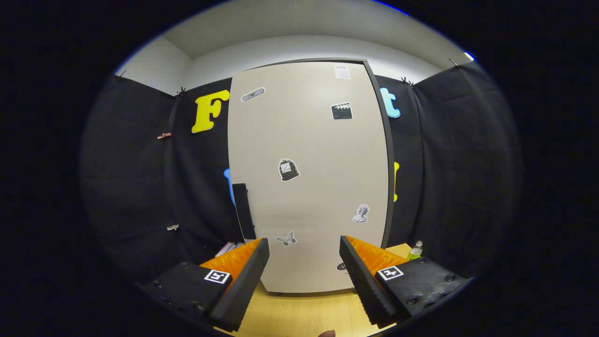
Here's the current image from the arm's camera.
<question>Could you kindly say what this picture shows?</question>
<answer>It shows a wide fisheye view of a gripper in front of a pale panel with stickers on it, with dark curtains and colourful letters around it.</answer>
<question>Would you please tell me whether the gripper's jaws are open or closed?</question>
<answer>They are open.</answer>
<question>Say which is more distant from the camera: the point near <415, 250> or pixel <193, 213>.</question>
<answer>Pixel <193, 213> is the more distant one.</answer>
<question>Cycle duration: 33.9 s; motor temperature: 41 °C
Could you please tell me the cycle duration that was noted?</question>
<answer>33.9 s</answer>
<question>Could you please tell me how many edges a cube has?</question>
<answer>A cube has twelve edges.</answer>
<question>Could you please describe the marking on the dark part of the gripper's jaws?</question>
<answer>Each side of the gripper carries a square black-and-white marker.</answer>
